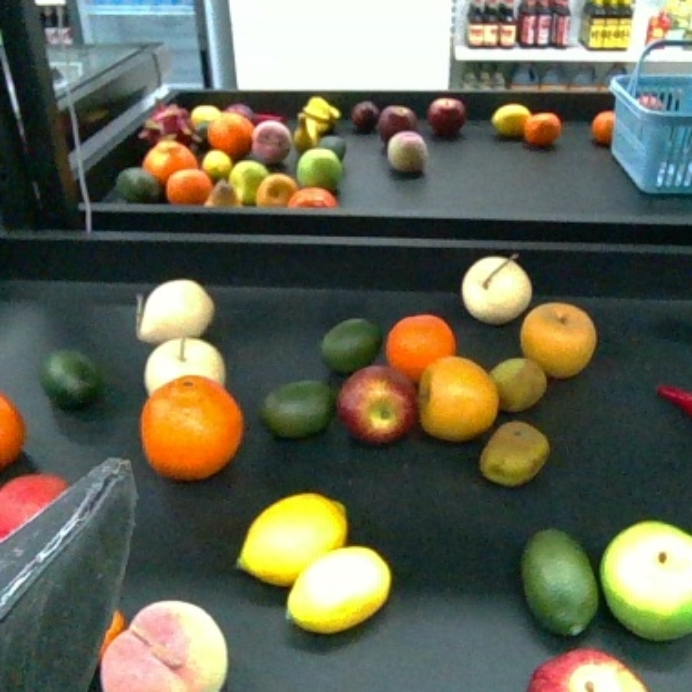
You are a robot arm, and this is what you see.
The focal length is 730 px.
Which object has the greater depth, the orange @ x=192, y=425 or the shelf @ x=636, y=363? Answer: the shelf
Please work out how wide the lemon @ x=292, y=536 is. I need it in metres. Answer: 0.061 m
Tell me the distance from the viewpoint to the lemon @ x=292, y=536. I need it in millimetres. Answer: 591 mm
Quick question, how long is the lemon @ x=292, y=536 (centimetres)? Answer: 9.3 cm
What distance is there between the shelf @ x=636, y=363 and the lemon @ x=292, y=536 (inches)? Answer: 19.3 in
